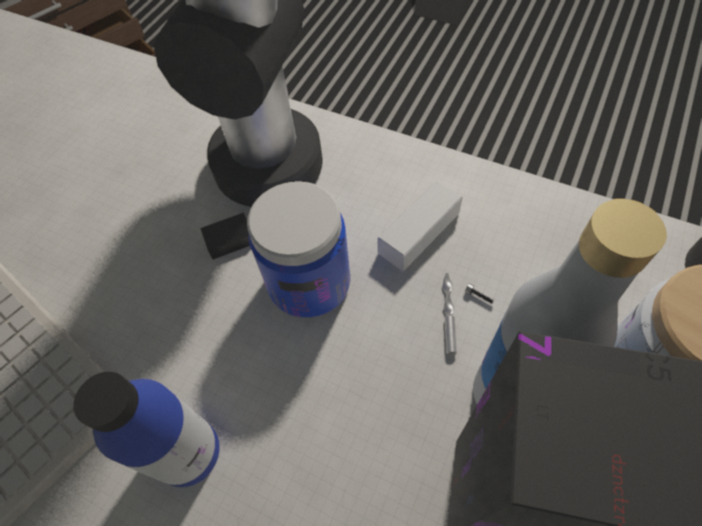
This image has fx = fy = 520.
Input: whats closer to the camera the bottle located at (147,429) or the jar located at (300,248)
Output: the bottle
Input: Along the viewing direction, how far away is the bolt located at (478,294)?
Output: 0.456 metres.
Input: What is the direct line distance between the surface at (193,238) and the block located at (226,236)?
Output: About 0.042 metres, straight-line.
